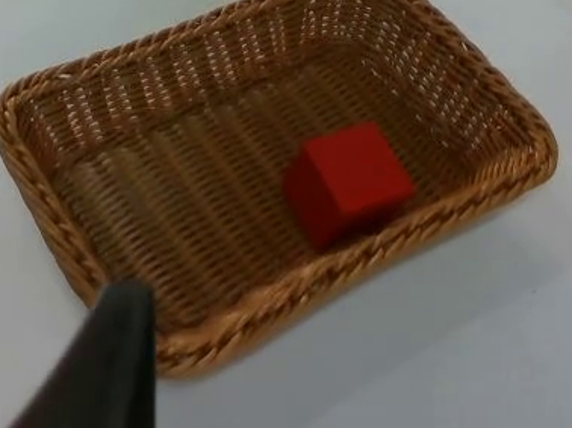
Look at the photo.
Q1. Could you tell me the width of the cube? Give it in mm.
A1. 68 mm

Q2. How far does the cube lie from the point of view of this shot? Give it in mm.
A2. 500 mm

